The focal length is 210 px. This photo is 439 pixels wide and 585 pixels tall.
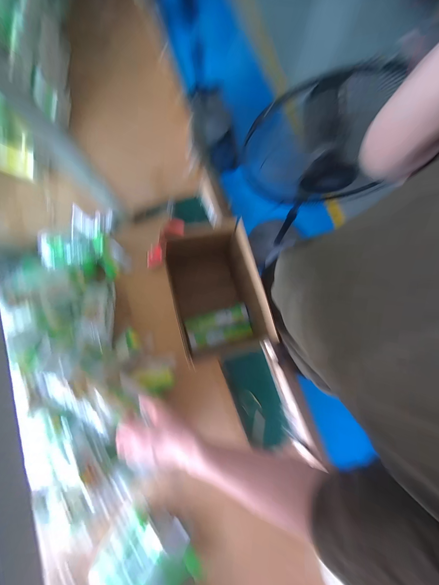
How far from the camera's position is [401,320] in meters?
0.196

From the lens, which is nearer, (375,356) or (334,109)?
(375,356)

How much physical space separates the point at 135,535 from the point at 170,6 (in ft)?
6.571

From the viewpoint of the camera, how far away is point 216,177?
4.719ft

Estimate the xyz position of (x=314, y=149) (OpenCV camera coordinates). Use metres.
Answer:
(0.241, -0.365, 0.545)

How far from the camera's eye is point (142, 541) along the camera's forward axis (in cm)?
49.1

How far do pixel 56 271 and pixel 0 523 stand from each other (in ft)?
1.711

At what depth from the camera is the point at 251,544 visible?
21.54 inches

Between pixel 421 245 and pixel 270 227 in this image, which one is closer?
pixel 421 245

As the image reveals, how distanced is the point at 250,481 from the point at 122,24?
142.7 centimetres

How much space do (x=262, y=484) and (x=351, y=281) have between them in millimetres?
327

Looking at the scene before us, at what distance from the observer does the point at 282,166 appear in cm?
60.3

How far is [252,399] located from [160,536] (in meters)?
0.364

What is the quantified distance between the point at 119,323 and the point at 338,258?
20.78 inches

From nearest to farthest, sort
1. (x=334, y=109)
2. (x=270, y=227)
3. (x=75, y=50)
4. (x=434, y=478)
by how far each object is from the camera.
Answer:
(x=434, y=478), (x=334, y=109), (x=75, y=50), (x=270, y=227)

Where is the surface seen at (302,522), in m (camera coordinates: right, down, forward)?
(0.112, 0.311, 0.289)

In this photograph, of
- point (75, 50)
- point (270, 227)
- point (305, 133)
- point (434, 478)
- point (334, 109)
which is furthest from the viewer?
point (270, 227)

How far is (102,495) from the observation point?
1.457 ft

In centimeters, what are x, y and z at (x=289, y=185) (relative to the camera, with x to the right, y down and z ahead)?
(21.7, -33.1, 66.5)

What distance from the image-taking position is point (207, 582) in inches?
19.17

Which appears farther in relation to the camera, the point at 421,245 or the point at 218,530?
the point at 218,530

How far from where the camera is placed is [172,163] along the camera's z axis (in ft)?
3.196

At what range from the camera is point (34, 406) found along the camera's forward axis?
16.82 inches
